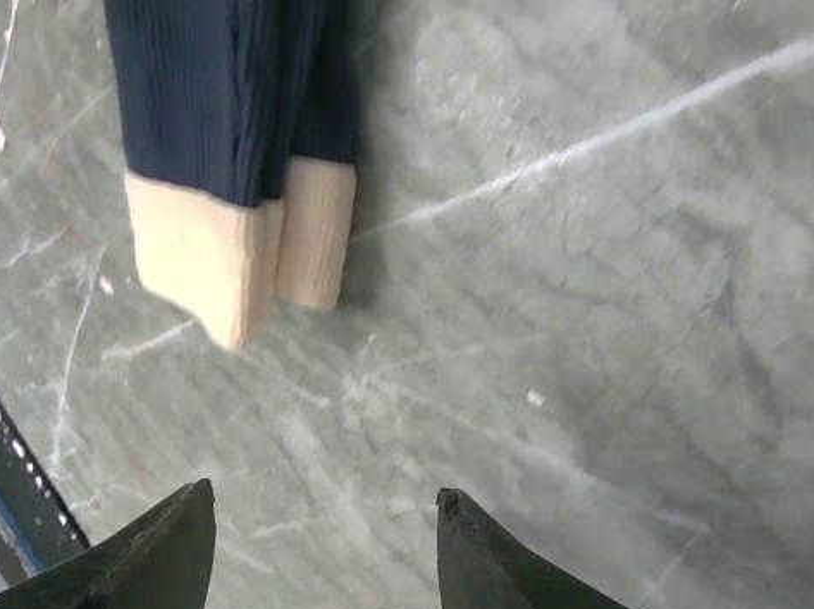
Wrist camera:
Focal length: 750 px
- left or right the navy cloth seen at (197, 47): Left
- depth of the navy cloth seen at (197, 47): 164 millimeters
